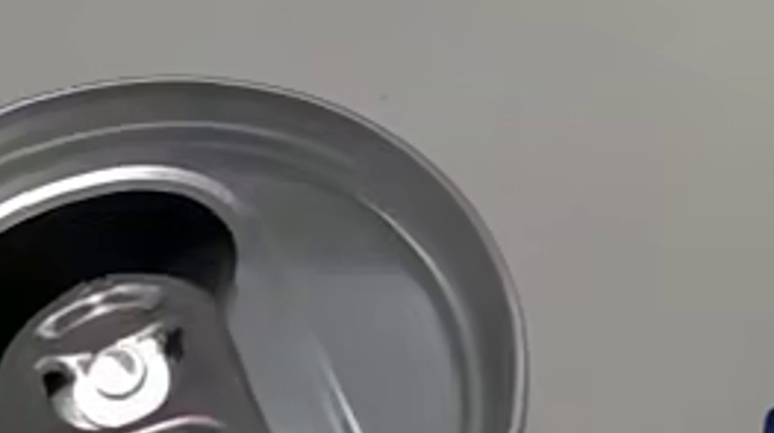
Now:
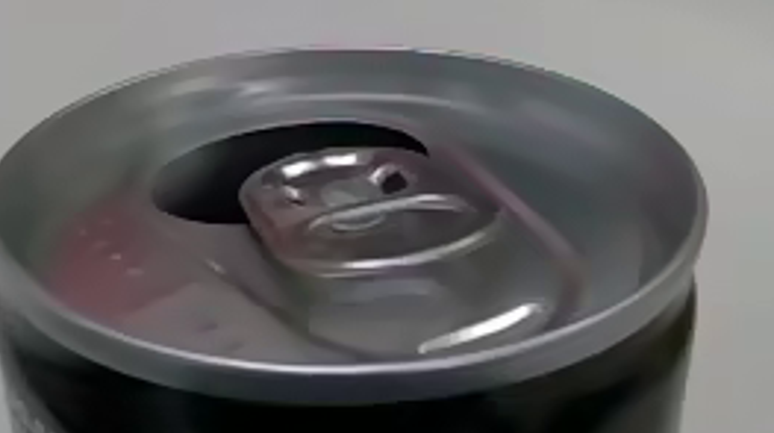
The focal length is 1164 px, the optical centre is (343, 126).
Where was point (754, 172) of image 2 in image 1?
[757, 108]
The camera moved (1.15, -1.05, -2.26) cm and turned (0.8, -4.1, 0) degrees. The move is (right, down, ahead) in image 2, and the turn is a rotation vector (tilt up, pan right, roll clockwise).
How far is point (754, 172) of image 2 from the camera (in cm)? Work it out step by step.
Match in image 1: (757, 108)
Lens distortion: small
With the camera's turn undone = (757, 108) rotated by (-0.8, 4.1, 0) degrees = (853, 124)
Shift in x = 853 - 754 = 99 px
Pixels from centre = 853 - 343 = 510 px
Depth = (focal length * move right - pixels from centre * move ahead) / shift = (1164 * 1.15 - 510 * (-2.26)) / 99 = (1338.6 - (-1152.6)) / 99 = 2491.2 / 99 = 25.2 cm
